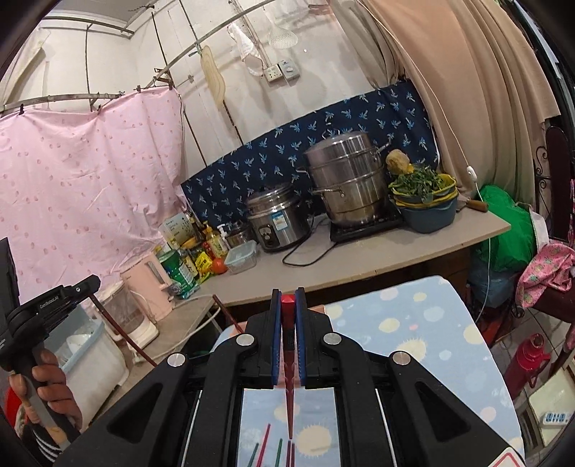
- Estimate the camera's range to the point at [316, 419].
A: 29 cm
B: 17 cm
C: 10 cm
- A
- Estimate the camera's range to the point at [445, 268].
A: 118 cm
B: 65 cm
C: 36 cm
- B
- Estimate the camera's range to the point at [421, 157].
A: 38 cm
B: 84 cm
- B
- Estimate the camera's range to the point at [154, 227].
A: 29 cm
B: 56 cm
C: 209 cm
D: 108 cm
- D
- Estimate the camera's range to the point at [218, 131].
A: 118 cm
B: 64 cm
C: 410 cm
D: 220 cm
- A
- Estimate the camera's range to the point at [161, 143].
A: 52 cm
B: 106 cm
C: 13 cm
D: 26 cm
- B
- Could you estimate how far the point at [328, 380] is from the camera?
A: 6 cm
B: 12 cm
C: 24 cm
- A
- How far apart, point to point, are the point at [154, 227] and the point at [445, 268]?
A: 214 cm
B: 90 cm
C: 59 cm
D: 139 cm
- D
